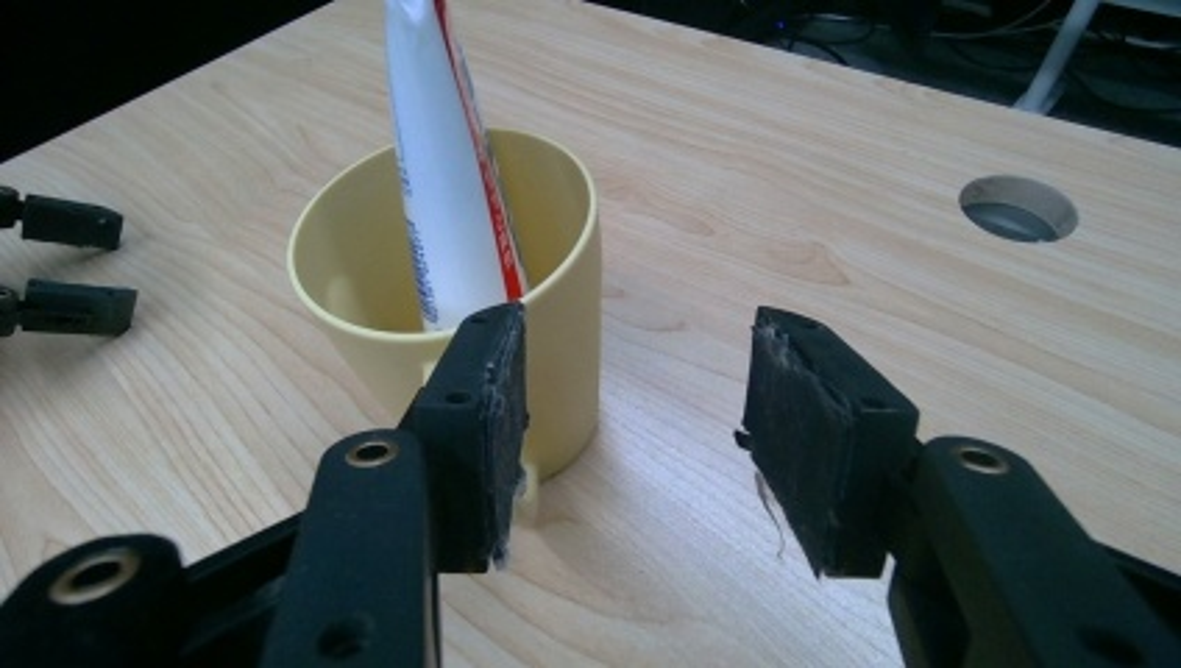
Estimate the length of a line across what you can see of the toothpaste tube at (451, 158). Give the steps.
Actual size ≈ 2.2 cm
Endpoints: (402, 167), (487, 153)
Size in pixels = √((487 − 402)² + (167 − 153)²) = 86 px
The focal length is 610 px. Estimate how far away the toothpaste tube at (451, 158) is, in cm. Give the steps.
Depth = focal length × actual size / size in pixels = 610 × 2.2 / 86 = 15.6 cm
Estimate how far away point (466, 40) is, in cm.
45.5
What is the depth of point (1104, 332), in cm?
24.0
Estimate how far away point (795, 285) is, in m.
0.27
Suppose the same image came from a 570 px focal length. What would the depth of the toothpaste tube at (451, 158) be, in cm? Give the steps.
Depth = focal length × actual size / size in pixels = 570 × 2.2 / 86 = 14.6 cm
